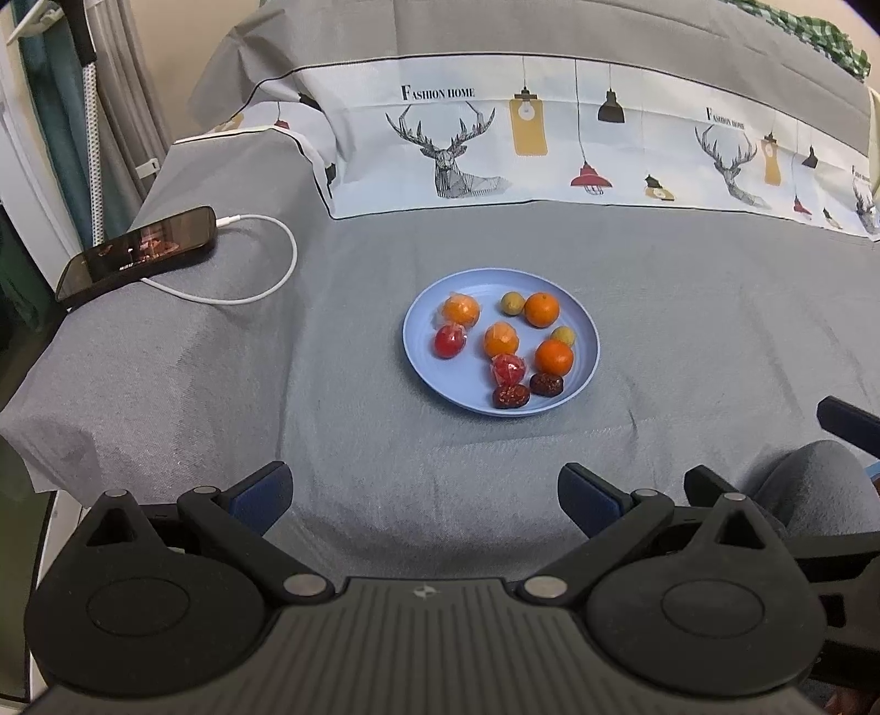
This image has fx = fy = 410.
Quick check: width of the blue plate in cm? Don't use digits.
Twenty centimetres.
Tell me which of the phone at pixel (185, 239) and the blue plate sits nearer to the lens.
The phone.
